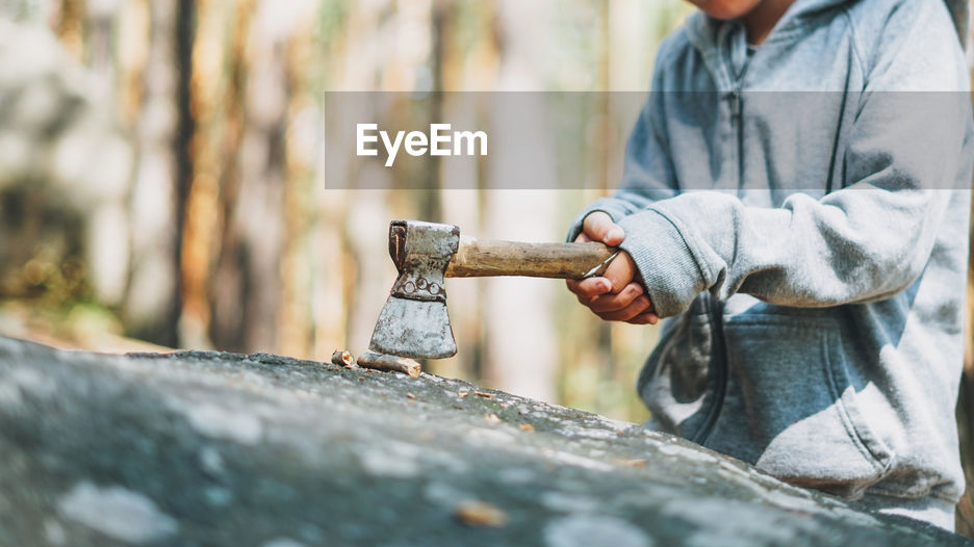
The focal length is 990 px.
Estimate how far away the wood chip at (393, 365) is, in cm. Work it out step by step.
Edges: (357, 357), (421, 370)
Real span: about 12.7 cm
Span in the image = sqrt((421 - 357)^2 + (370 - 357)^2) = 65 px
Depth = focal length * real span / span in the image = 990 * 12.7 / 65 = 193.4 cm
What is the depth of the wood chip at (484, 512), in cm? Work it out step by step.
Edges: (454, 512), (507, 516)
Real span: about 5.6 cm
Span in the image = sqrt((507 - 454)^2 + (516 - 512)^2) = 53 px
Depth = focal length * real span / span in the image = 990 * 5.6 / 53 = 104.6 cm
